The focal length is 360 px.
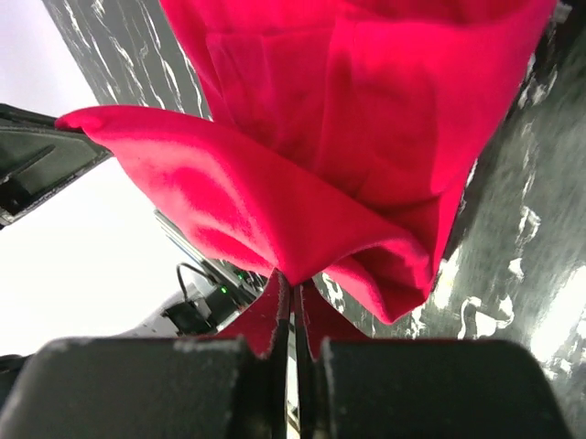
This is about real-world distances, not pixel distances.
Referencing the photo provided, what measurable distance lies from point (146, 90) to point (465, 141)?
0.395 metres

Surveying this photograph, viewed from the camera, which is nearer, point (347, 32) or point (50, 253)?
point (347, 32)

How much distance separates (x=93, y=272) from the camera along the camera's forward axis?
81.8 cm

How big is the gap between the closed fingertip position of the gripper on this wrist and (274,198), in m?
0.031

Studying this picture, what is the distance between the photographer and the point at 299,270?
0.130 m

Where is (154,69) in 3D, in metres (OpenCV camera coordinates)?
(-0.151, -0.164, 0.377)

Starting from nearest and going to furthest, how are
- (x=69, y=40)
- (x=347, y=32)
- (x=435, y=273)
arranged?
(x=347, y=32), (x=435, y=273), (x=69, y=40)

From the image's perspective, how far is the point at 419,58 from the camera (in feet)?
0.476

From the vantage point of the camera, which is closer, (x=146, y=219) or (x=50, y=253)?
(x=50, y=253)

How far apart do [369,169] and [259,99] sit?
92mm

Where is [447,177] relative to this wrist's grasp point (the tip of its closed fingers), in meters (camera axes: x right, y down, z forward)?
(0.073, -0.041, 0.020)

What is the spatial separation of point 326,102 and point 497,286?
5.67 inches

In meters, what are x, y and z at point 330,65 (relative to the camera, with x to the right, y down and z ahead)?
(0.017, -0.081, 0.182)

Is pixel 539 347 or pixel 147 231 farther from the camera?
pixel 147 231

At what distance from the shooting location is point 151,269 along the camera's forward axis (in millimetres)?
929

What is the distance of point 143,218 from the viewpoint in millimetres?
846

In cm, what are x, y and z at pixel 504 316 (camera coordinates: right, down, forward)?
(12.7, 5.7, 21.7)

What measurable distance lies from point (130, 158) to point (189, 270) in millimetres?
647

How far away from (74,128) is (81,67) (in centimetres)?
45.4

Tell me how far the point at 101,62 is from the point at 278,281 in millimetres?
513

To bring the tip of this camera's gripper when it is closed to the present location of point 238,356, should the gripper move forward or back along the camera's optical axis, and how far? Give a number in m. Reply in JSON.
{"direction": "back", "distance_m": 0.108}

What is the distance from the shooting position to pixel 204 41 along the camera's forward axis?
9.89 inches

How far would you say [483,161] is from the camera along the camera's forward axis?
0.167m

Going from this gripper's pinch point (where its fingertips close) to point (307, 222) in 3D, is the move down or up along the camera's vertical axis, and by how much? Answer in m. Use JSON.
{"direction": "up", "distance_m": 0.020}

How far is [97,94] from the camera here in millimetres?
601

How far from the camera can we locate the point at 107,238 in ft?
2.637

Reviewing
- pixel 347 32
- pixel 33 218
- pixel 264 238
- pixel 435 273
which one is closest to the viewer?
pixel 264 238
